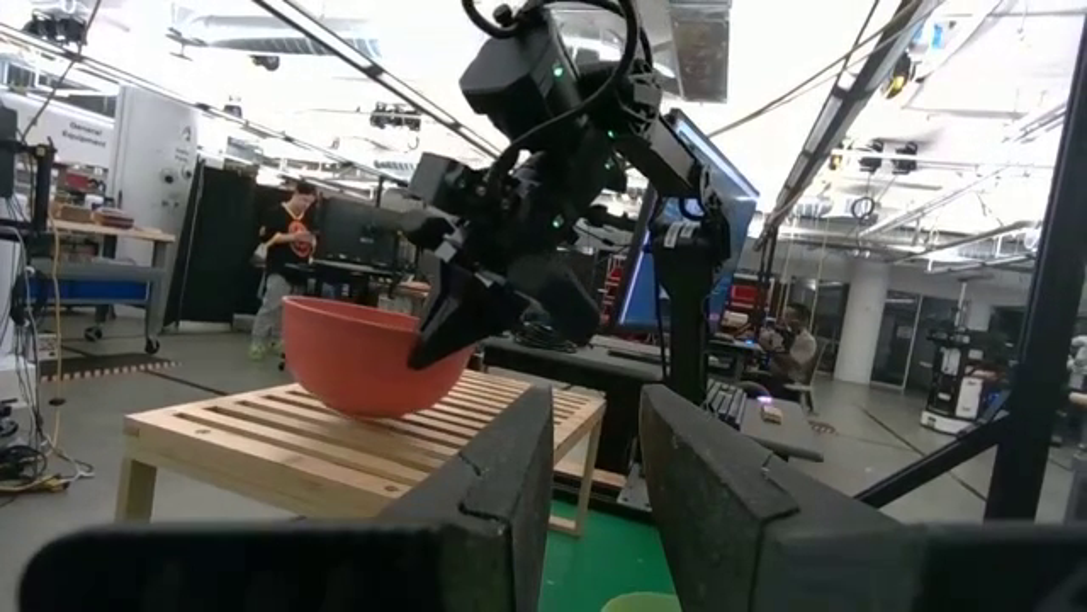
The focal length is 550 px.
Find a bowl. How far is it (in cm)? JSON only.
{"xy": [355, 354], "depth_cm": 35.6}
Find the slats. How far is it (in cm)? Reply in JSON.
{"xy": [323, 446], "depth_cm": 36.1}
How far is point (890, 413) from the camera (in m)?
4.650
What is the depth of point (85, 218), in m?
3.689
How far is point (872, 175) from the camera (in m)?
4.608
